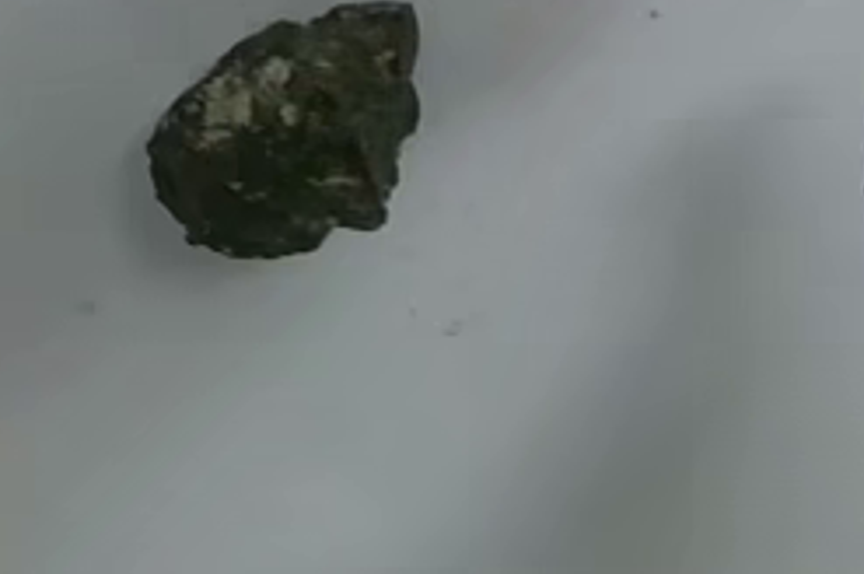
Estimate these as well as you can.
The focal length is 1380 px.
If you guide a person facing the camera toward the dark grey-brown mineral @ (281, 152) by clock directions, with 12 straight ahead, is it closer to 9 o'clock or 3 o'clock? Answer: 3 o'clock
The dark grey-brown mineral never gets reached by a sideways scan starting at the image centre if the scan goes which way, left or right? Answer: right
